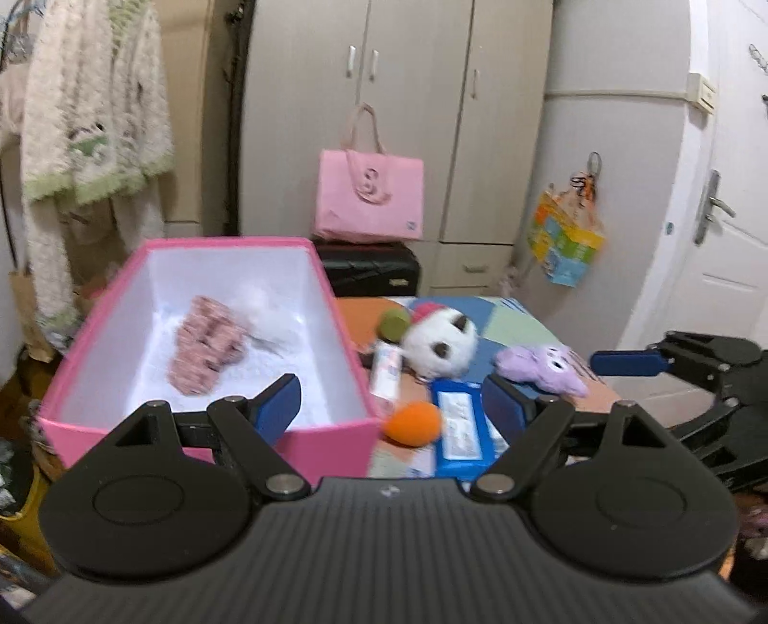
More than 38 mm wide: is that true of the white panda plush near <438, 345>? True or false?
true
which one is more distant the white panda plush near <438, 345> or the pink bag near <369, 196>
pink bag
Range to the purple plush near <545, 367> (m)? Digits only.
0.375
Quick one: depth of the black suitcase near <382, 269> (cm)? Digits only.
102.3
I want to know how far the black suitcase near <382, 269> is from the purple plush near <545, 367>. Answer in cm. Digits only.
69.4
